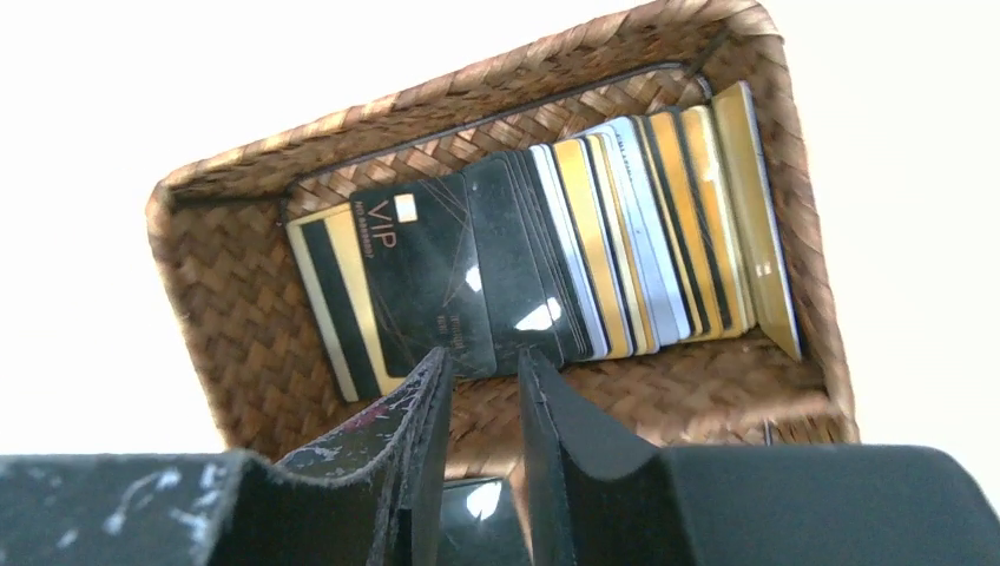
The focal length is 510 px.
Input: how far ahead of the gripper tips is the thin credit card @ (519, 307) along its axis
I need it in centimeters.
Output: 4.7 centimeters forward.
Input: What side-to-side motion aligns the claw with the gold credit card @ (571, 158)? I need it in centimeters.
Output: Roughly 3.1 centimeters to the right.
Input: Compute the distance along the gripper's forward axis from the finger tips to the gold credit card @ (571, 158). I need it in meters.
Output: The gold credit card @ (571, 158): 0.078 meters.
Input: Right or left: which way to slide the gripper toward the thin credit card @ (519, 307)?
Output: That's right.
